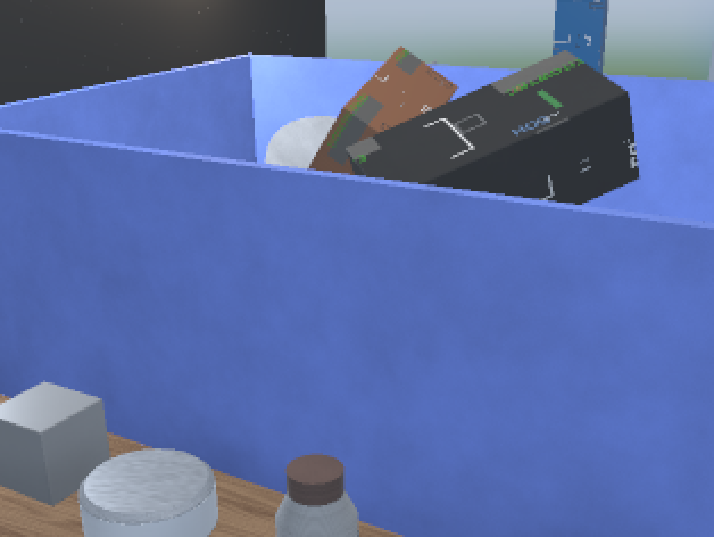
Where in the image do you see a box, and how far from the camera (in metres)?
[517,137], 0.651 metres

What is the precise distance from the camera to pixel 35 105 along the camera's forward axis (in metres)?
0.82

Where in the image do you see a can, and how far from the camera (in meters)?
(148,504), 0.574 meters

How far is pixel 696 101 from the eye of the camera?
820 millimetres

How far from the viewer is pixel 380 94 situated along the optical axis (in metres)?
0.79

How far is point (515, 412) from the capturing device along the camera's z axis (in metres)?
0.53

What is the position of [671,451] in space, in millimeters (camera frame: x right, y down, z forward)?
(155, 91, 487)

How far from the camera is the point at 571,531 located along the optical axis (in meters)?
0.53

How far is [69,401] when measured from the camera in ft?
2.16

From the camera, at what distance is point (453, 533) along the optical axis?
0.58 m

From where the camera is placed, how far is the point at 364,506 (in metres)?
0.61

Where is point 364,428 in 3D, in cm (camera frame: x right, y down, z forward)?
(0.5, 9.7, 59.1)
